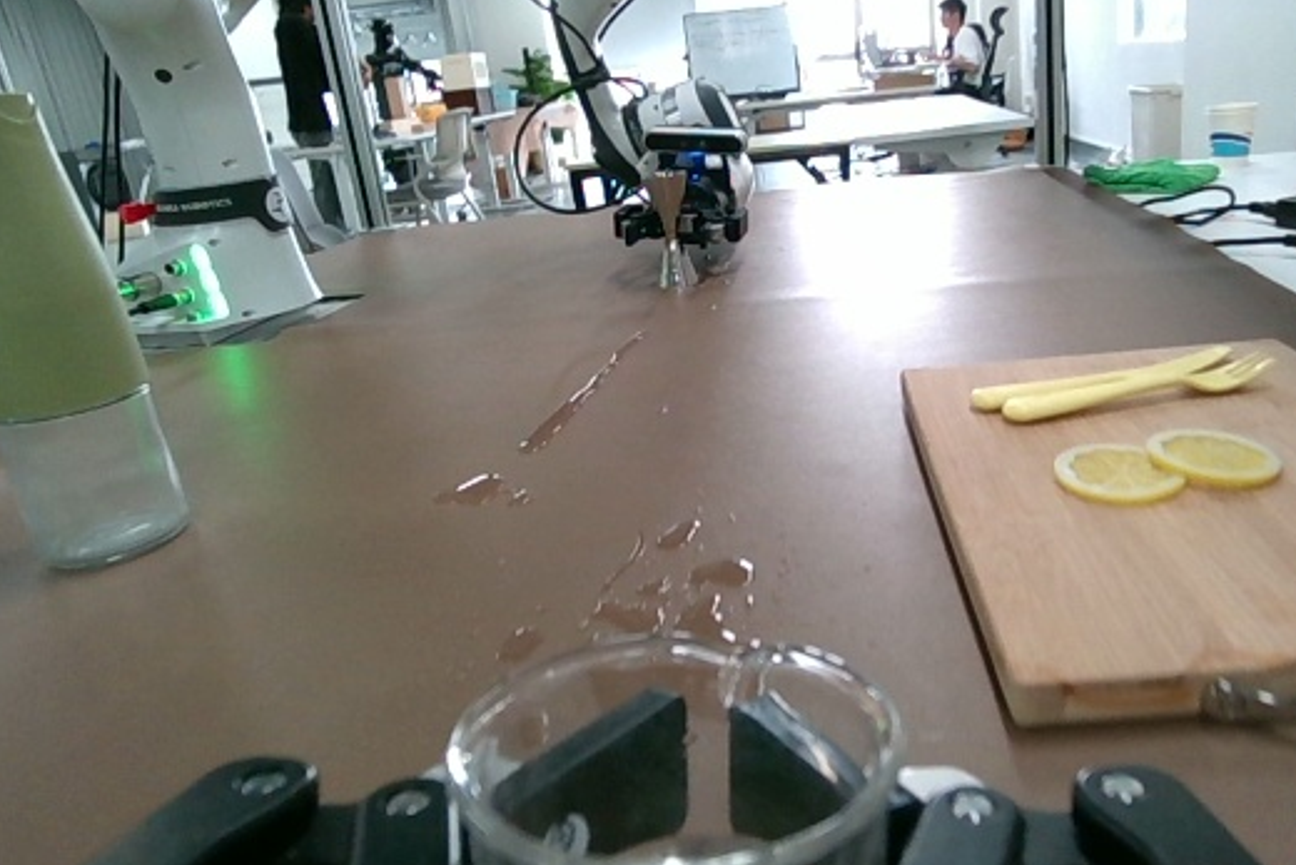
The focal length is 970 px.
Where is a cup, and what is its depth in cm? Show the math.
Position in the image: (517, 836)
Edge pixels: (457, 797), (886, 797)
Span in the image = 886 − 457 = 429 px
Physical span ≈ 4.6 cm
Distance = focal length × physical span / span in the image = 970 × 4.6 / 429 = 10.4 cm
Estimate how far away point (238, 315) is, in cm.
98.7
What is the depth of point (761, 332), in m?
0.807
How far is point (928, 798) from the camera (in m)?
0.119
